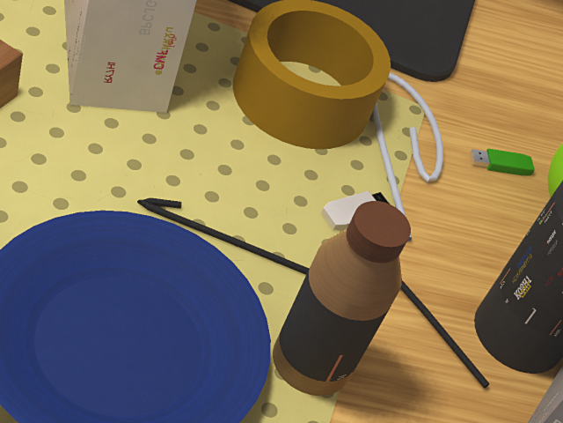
**What is the direct line distance between the USB stick at (503, 161) and point (360, 364)?**
Approx. 22.1 centimetres.

**Please compute the straight-line distance between point (441, 151) and the plate at (127, 324).**
Approx. 28.1 centimetres.

**does the camera sit more than 29 centimetres from point (408, 293)
True or false?**
True.

**Depth of point (194, 244) from the viewer?**
Approx. 65.6 centimetres.

**From the camera's point of view, how much farther is the USB stick at (503, 161) than the plate at (127, 324)?**
Approx. 17.6 centimetres.

**Is the separation between point (436, 233) and the camera under 90 centimetres? True or false?**
True.

